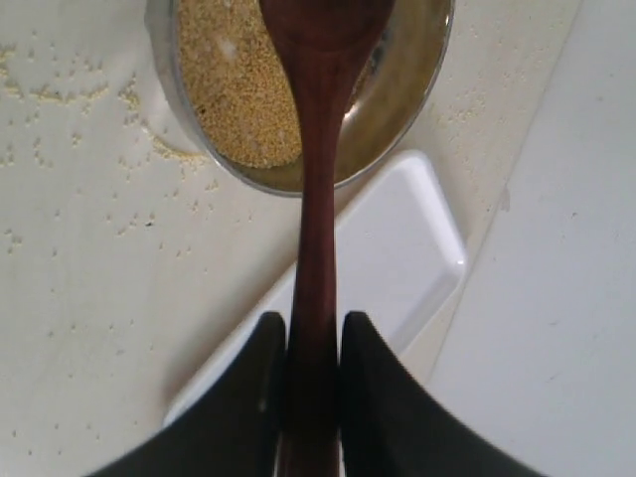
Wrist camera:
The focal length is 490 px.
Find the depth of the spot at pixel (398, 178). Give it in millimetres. 363 mm.
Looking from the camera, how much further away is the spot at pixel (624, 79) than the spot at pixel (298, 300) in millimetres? 294 mm.
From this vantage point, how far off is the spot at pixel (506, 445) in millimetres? 482 mm.
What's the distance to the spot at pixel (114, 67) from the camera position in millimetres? 208 mm.
